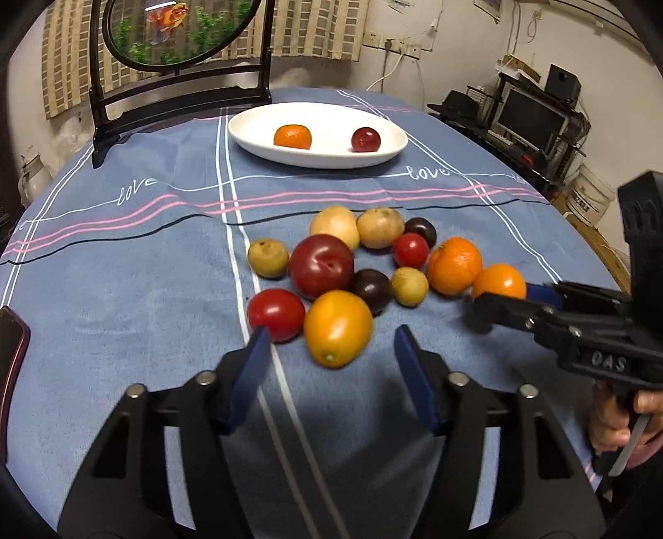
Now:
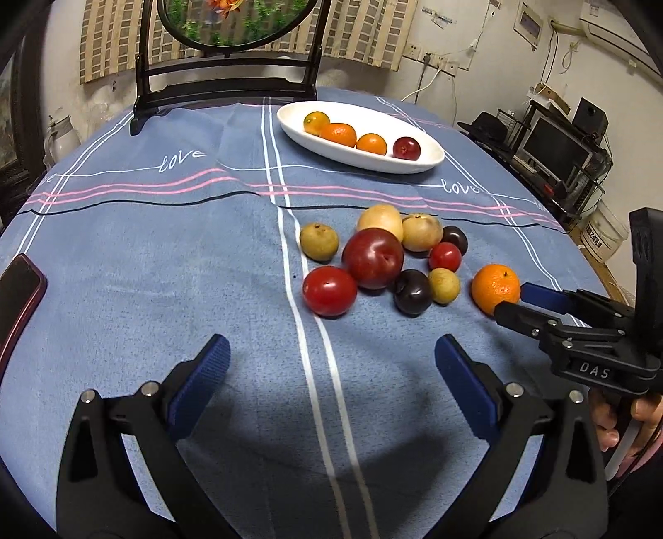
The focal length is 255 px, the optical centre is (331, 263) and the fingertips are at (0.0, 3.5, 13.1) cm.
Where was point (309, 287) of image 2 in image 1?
[253, 311]
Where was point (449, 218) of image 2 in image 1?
[417, 208]
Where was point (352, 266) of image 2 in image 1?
[298, 280]
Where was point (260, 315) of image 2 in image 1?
[211, 345]
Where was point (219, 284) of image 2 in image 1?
[173, 316]
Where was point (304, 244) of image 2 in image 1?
[253, 263]
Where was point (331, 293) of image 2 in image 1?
[274, 314]
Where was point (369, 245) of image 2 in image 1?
[310, 255]
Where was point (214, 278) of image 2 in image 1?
[169, 310]
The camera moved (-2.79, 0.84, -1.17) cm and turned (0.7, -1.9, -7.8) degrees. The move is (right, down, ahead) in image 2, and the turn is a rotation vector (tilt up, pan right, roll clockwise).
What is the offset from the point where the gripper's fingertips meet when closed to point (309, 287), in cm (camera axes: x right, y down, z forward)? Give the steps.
Match in image 1: (253, 311)
Lens distortion: small
Without the rotation = (253, 311) rotated by (-0.7, 1.9, 7.8) degrees = (256, 303)
Shift in x = 256 - 309 = -53 px
Pixels from centre = 256 - 331 = -75 px
Depth = (focal length * move right - pixels from centre * move ahead) / shift = (255 * (-2.79) - (-75) * (-1.17)) / (-53) = (-711.45 - 87.75) / (-53) = -799.2 / (-53) = 15.1 cm
Right of the camera = (x - centre x) * depth / focal length = (309 - 331) * 15.1 / 255 = -1.3 cm
Down from the camera = (y - centre y) * depth / focal length = (287 - 263) * 15.1 / 255 = 1.4 cm
From the fingertips = (right, down, depth) - fingertips = (-1.3, 1.4, 15.1) - (0.0, 3.5, 13.1) = (-1.3, -2.1, 2.0) cm
Between the fingers? no
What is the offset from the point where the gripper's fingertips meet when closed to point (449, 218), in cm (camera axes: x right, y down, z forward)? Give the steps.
Match in image 1: (417, 208)
Lens distortion: too large to triangulate
Estimated depth ≈ 25.9 cm
Right of the camera ≈ 13.2 cm
Down from the camera ≈ -4.9 cm
From the fingertips = (right, down, depth) - fingertips = (13.2, -4.9, 25.9) - (0.0, 3.5, 13.1) = (13.2, -8.4, 12.8) cm
Between the fingers? no
